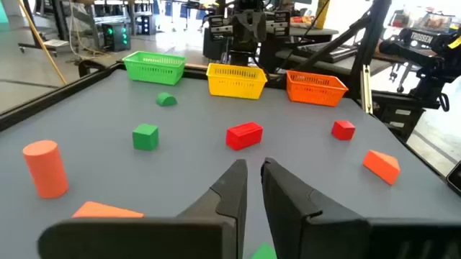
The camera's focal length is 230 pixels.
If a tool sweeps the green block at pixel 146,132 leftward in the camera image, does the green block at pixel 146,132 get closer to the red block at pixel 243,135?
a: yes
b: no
b

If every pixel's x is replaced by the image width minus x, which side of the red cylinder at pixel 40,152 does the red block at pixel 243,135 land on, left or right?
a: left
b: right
a

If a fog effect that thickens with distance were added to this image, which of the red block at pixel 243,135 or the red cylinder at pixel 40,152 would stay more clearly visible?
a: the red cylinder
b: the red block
a

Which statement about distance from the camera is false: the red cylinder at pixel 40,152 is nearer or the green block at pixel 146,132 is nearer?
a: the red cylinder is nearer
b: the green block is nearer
b

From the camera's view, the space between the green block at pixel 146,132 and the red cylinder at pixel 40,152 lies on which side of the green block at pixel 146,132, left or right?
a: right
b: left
b

